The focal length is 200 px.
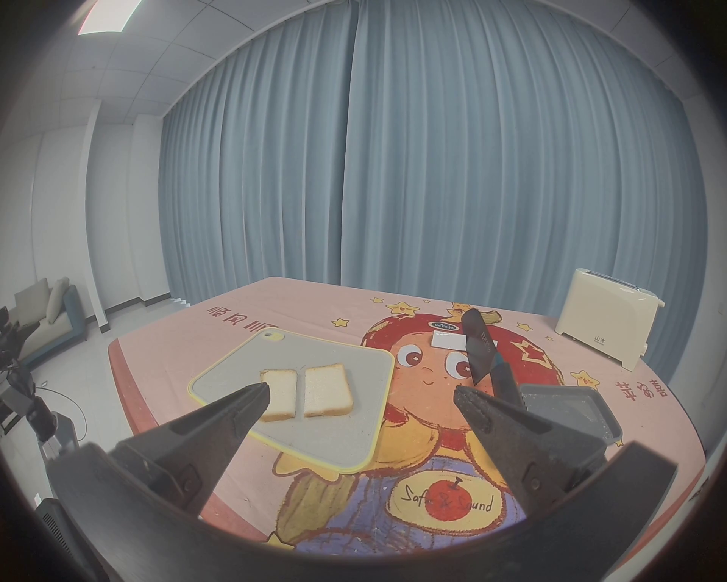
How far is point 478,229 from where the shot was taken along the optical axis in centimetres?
84.8

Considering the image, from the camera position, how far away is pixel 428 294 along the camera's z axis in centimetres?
102.4

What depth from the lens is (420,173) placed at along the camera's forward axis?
857 millimetres

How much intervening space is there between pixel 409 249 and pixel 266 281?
710mm

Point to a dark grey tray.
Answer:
[570,410]

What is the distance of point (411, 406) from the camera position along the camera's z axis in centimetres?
21.0

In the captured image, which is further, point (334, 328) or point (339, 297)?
point (339, 297)

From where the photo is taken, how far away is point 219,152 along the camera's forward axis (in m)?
1.221

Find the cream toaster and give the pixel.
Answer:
(611, 317)

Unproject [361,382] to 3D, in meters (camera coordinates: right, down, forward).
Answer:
(-0.002, 0.119, 0.244)

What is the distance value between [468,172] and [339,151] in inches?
27.11

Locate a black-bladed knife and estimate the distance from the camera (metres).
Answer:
(482, 354), 0.242 metres

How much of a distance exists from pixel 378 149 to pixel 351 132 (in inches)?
6.83

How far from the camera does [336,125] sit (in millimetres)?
882

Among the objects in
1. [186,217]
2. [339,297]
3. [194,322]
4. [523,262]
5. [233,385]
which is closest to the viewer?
[233,385]

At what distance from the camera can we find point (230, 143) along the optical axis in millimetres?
1167

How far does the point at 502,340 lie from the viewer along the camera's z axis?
13.28 inches

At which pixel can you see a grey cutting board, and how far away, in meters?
(341, 439), 0.166 meters

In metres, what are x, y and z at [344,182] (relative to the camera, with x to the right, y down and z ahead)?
(-0.099, -0.579, 0.959)

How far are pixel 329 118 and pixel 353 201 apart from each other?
531 mm

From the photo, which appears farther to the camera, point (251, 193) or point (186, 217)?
point (186, 217)
